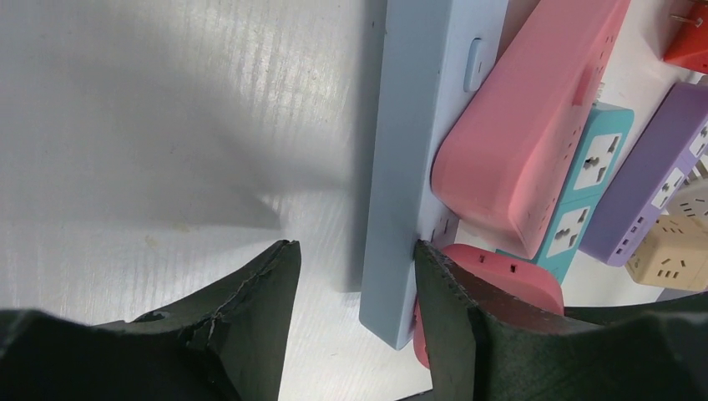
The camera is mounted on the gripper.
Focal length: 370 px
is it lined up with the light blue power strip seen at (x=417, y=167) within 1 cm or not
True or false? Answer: false
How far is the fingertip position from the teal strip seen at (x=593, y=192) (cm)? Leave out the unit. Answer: 17.7
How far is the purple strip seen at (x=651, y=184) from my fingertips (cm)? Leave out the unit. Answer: 29.1
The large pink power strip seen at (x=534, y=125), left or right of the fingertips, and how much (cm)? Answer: right by 6.4
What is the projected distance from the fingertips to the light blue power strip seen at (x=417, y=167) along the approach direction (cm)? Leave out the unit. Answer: 1.8
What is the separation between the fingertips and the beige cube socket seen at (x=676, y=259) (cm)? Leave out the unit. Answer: 36.3
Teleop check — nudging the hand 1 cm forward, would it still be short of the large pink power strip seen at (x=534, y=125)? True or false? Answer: true
